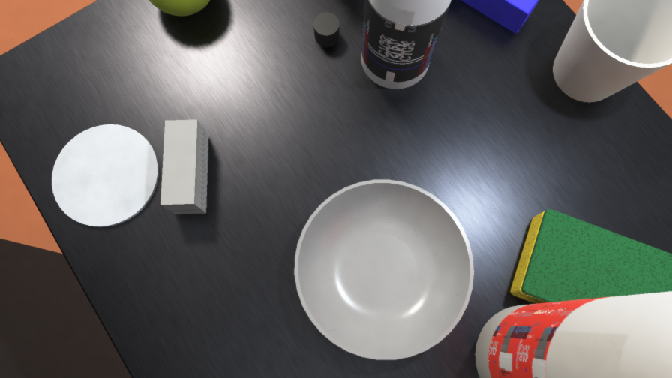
Estimate how far from the lens the coaster at pixel x=105, y=175 is. Round it. Reply in plain English.
Along the camera's viewing axis, the coaster at pixel x=105, y=175 is 0.47 m out.
How far away does pixel x=553, y=322 sit from the point where this was shot? Round it. Reply in plain English.
The distance between the lens and pixel x=553, y=322 is 0.30 m.
What is the distance between the coaster at pixel x=105, y=175 and pixel x=664, y=73, measured point to point? Round it. Reply in plain English.
The Euclidean distance from the coaster at pixel x=105, y=175 to pixel x=664, y=73 measures 1.24 m.
Is it more than 1 m from the camera to the bowl at pixel x=384, y=269? Reply YES or NO.
NO
